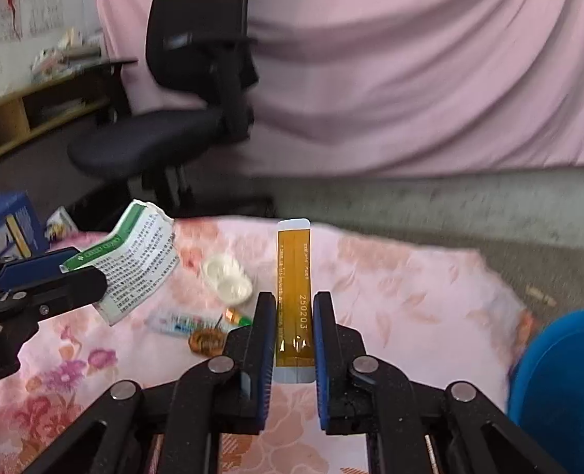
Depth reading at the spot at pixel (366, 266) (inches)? 10.2 inches
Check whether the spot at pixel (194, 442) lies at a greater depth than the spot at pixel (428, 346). no
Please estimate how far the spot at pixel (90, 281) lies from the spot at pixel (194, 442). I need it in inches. 4.7 inches
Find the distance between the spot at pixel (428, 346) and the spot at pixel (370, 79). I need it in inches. 32.8 inches
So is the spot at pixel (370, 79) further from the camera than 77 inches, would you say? no
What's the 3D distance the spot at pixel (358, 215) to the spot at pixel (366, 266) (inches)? 36.6 inches
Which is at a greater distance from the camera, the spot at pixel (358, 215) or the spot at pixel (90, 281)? the spot at pixel (358, 215)
